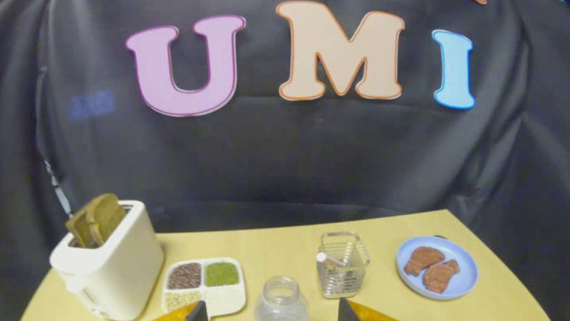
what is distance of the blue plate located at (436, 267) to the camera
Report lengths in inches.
16.9 in.

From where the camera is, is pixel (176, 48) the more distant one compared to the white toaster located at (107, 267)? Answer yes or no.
Yes.

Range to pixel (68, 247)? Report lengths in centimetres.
28.5 cm.

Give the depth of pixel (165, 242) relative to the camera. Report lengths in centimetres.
53.9 cm.

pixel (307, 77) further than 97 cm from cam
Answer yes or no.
No.

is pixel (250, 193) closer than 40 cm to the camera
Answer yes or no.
No.

